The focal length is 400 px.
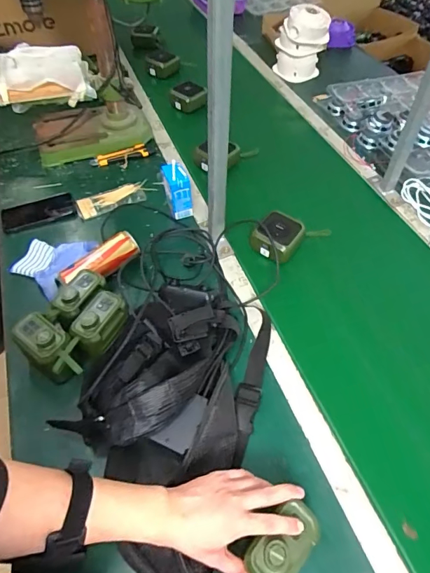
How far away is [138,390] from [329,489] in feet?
0.97

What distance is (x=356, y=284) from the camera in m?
1.07

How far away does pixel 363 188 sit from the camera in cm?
100.2

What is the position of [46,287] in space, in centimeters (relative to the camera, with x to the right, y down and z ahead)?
(-31.2, -0.3, 77.6)

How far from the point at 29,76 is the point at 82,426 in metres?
0.71

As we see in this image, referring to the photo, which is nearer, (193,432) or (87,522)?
(87,522)

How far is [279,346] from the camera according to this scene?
2.343 feet

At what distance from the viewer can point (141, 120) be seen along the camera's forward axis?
1062 mm

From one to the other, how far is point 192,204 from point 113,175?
10.18 inches

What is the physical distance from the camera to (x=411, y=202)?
0.88m

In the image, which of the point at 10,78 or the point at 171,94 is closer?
the point at 10,78

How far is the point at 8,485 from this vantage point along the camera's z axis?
16.40 inches

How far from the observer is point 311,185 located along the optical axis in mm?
1065

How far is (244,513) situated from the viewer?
0.49m

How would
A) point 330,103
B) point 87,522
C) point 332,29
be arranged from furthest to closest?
point 332,29 → point 330,103 → point 87,522

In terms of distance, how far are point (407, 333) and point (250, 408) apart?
554 mm

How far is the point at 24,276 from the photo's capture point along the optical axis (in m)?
0.80

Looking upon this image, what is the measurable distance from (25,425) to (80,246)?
33.1 cm

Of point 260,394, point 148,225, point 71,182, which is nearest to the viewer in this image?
point 260,394

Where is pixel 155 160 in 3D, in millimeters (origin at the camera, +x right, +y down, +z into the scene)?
(-155, -332, 1015)

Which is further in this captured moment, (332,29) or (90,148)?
(332,29)

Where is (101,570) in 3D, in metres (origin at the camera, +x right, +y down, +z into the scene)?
(-0.136, 0.341, 0.562)

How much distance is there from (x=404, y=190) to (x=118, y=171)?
2.301 ft
